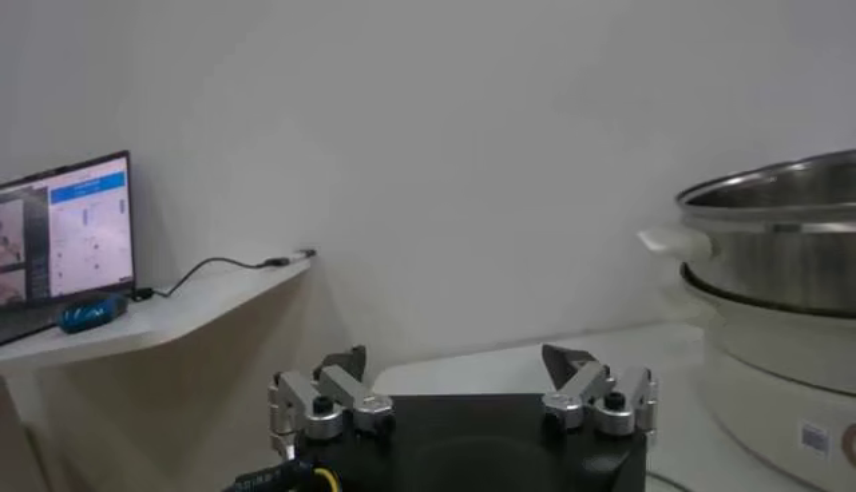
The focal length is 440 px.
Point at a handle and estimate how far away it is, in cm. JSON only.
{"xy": [676, 241], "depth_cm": 37.1}
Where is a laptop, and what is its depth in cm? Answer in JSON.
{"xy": [67, 234], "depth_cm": 74.9}
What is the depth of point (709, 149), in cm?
61.9
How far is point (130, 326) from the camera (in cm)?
46.5
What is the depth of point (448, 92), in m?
0.664
